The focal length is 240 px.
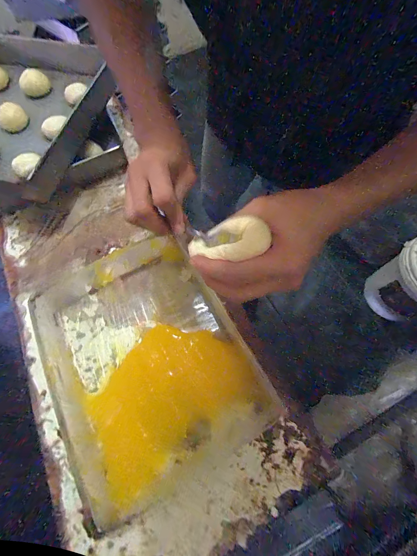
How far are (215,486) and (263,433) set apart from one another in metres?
0.10

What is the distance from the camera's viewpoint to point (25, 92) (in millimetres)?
585

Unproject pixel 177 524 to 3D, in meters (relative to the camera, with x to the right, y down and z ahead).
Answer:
(-0.044, 0.346, 0.337)

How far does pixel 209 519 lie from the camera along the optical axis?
0.34m

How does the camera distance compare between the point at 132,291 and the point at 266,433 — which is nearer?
the point at 266,433

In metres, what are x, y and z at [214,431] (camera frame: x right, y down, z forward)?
(0.010, 0.245, 0.381)

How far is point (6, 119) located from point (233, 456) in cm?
82.2

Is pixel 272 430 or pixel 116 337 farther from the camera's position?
pixel 116 337

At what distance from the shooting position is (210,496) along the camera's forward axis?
1.141 feet

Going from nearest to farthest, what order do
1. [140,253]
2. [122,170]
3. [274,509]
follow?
[274,509]
[140,253]
[122,170]

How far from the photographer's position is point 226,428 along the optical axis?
1.250 feet

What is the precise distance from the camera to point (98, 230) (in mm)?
534

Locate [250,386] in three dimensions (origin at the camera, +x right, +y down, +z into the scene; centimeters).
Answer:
(7.0, 17.9, 39.5)

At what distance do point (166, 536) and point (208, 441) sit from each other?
0.13 meters

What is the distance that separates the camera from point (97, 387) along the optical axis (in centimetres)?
40.6

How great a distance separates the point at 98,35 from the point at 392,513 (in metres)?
1.38

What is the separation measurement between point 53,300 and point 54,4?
3.136 feet

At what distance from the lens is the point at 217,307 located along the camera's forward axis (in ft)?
1.45

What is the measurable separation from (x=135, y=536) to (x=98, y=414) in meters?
0.17

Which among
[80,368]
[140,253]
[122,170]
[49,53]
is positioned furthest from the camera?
[49,53]

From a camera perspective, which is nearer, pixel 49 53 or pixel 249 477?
pixel 249 477

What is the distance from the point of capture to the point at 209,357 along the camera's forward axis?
41.9cm

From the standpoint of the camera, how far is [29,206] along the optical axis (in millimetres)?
572
